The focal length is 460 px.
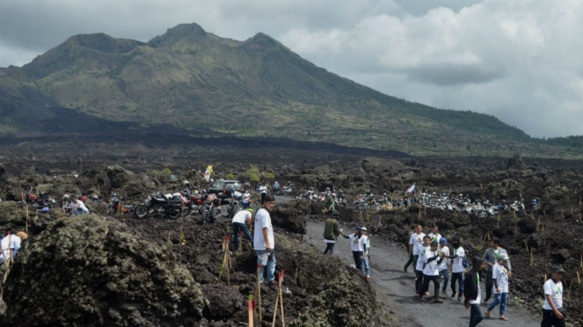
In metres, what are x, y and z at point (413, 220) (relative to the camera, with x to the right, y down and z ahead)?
(6.26, 2.90, 23.44)

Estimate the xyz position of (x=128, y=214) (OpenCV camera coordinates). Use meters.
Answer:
(-6.43, 2.03, 18.11)

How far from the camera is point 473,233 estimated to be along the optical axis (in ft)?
68.6

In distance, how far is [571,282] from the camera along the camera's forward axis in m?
13.5

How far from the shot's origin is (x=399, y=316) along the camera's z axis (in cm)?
1018

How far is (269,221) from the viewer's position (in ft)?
26.9

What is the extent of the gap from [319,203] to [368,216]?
359cm

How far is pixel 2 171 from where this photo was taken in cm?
3806

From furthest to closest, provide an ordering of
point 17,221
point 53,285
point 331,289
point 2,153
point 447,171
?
1. point 2,153
2. point 447,171
3. point 17,221
4. point 331,289
5. point 53,285

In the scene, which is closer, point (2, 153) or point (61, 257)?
point (61, 257)

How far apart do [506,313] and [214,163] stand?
203ft

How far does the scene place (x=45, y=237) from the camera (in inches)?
220

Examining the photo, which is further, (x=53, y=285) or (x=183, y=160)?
(x=183, y=160)

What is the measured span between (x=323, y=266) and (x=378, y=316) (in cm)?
218

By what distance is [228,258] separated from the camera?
10109 mm

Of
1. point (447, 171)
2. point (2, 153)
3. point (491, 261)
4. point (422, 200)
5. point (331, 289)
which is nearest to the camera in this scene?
point (331, 289)

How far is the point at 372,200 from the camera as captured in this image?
2948 centimetres

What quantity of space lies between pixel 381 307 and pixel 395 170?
176 feet

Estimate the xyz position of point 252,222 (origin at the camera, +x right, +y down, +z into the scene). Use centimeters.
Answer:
(-133, 203, 1570)

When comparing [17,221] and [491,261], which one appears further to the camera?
[17,221]

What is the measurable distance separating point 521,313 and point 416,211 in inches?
602

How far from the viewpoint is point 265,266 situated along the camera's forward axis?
955 cm

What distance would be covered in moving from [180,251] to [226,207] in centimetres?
1182
